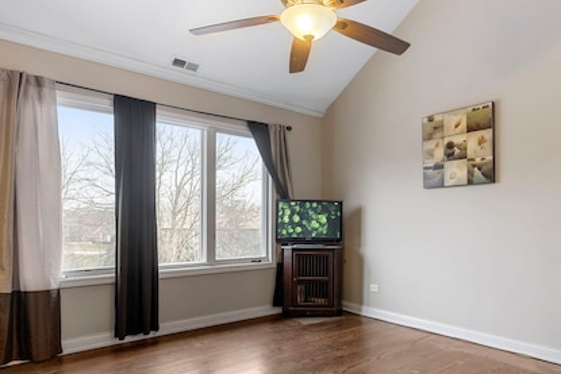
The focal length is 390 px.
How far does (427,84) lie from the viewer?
4285 millimetres

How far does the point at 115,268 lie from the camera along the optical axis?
13.3ft

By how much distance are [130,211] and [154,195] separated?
0.30 m

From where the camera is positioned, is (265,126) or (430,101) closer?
(430,101)

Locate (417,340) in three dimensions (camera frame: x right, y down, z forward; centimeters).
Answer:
(138, 156, 374)

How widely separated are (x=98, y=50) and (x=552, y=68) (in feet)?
13.6

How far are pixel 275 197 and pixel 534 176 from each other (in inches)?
120

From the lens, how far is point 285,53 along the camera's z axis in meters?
4.63

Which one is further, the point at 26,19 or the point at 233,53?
the point at 233,53

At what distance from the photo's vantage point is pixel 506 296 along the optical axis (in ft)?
11.2

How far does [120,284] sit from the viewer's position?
401 centimetres

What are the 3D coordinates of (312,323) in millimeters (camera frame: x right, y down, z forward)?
(396, 1625, 4540)

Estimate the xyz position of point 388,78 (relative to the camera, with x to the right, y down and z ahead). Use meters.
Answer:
(1.33, -1.30, 4.77)

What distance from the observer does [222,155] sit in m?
4.98

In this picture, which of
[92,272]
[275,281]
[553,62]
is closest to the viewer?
[553,62]

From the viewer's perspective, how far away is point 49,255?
3676 mm

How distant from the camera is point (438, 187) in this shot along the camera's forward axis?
409 centimetres

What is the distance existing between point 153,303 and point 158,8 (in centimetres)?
285

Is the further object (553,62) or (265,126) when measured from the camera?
(265,126)

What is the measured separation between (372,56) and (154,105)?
8.72 ft

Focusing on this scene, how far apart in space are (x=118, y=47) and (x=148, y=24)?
0.40 m

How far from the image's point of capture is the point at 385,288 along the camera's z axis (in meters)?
4.60

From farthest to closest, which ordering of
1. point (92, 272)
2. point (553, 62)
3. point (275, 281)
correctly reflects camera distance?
point (275, 281)
point (92, 272)
point (553, 62)
